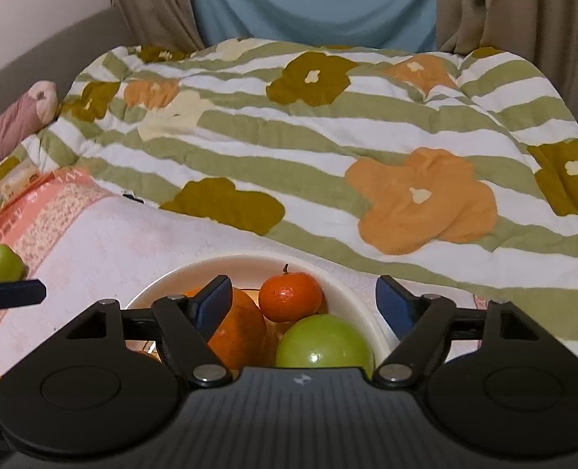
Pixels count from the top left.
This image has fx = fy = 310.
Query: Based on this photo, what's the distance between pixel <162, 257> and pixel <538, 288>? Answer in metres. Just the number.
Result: 0.480
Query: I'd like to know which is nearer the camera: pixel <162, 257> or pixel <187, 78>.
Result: pixel <162, 257>
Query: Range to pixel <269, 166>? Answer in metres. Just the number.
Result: 0.620
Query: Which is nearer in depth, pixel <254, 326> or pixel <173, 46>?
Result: pixel <254, 326>
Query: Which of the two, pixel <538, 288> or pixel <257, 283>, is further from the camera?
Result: pixel <538, 288>
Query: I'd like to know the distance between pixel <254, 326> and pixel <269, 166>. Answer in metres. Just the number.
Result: 0.479
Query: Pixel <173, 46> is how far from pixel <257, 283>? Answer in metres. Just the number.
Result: 1.578
